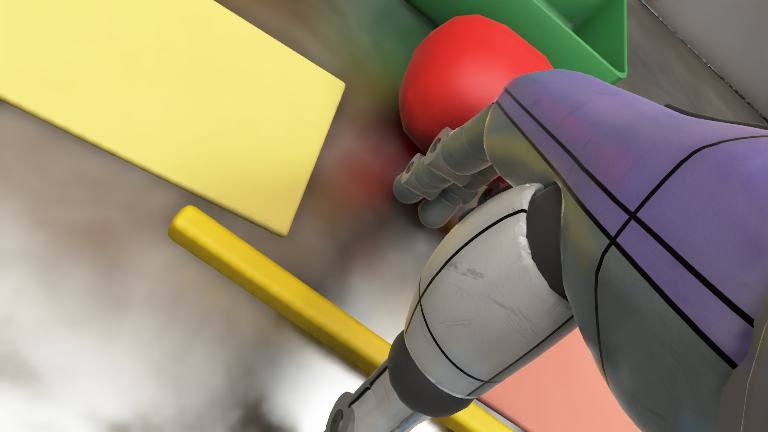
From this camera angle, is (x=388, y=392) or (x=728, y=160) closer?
(x=728, y=160)

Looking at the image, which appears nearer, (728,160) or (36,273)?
(728,160)

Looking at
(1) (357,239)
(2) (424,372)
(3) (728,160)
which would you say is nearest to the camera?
(3) (728,160)

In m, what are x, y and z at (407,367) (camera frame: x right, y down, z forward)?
(0.005, 0.033, 0.110)

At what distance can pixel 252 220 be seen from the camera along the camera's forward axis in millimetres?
178

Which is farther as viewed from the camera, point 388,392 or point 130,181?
point 130,181

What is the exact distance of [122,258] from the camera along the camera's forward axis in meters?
0.15

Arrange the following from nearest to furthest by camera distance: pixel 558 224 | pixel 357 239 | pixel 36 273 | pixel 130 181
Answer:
pixel 558 224
pixel 36 273
pixel 130 181
pixel 357 239

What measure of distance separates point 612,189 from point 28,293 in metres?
0.15

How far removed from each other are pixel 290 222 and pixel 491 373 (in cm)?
10.6

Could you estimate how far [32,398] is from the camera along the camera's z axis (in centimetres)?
12.8

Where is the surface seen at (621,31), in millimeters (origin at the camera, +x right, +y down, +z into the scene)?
(153, -119, 322)

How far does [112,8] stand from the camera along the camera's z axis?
0.602 feet

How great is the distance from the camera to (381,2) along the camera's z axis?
0.28 m

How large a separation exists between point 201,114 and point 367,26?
11.7 cm

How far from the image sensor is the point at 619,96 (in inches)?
3.86

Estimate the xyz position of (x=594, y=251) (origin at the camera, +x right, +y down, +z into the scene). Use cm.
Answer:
(3.0, 0.5, 7.0)

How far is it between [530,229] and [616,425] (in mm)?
188

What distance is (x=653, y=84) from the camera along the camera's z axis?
1.456 feet

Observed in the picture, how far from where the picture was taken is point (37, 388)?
129mm

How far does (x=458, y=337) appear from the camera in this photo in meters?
0.10
